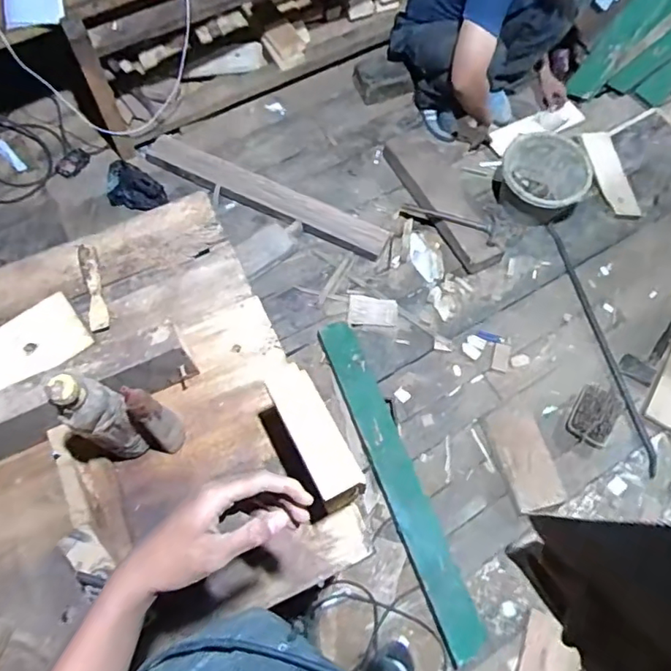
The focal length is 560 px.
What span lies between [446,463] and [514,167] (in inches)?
46.17

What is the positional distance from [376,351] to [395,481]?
467 mm

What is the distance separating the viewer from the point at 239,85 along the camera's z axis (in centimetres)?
253.3

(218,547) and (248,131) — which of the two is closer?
(218,547)

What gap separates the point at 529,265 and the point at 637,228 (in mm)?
601

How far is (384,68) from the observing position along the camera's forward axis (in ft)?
8.022

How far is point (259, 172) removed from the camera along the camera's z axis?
7.706ft

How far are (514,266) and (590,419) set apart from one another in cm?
65.0

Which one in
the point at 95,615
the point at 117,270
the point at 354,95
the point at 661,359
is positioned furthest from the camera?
the point at 354,95

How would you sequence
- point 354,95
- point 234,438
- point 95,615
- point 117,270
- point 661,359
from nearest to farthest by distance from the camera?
point 95,615 < point 234,438 < point 117,270 < point 661,359 < point 354,95

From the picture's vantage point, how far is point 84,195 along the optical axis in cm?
254.8

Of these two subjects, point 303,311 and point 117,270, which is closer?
point 117,270

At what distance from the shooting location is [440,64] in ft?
7.196

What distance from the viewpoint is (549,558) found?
0.382 meters

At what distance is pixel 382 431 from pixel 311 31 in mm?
1924

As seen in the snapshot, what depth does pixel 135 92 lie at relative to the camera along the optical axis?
97.10 inches

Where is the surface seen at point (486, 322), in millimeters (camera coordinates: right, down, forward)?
(549, -46, 2038)

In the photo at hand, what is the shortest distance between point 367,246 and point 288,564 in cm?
158.6

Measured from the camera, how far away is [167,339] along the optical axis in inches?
29.12

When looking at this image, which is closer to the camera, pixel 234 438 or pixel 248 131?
pixel 234 438

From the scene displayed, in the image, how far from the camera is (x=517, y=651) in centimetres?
155.3

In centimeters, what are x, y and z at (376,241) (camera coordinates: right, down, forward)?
(15.6, -36.1, 215.4)

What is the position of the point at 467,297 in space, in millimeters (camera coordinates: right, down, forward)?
(488, -139, 2076)
